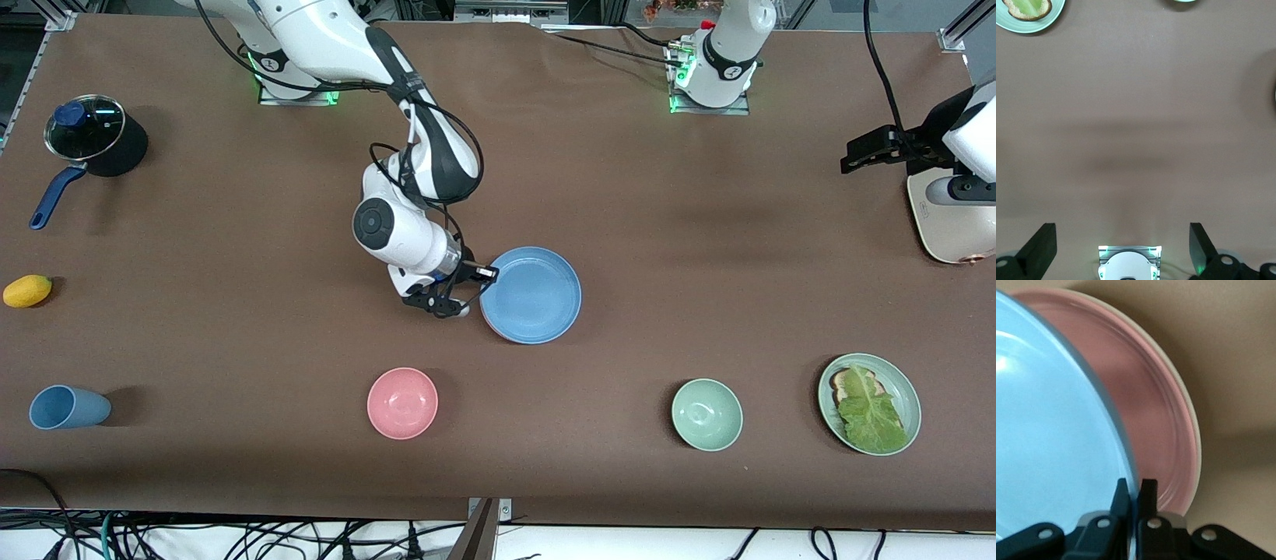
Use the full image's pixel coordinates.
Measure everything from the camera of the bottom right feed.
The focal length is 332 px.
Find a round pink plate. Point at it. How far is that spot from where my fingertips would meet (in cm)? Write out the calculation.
Where the fingertips would meet: pixel (1139, 499), depth ≈ 16.4 cm
Round pink plate: pixel (1156, 416), depth ≈ 21.8 cm
Forward = object depth − fingertip depth = 21.8 − 16.4 = 5.4 cm
Right of the fingertips ≈ 0.7 cm
Down from the fingertips ≈ -3.5 cm
Total distance = √(forward² + right² + down²) = √(5.4² + 0.7² + (-3.5)²) = 6.5 cm
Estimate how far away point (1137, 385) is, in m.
0.22
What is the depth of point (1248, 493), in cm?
22.6
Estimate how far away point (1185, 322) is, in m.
0.21
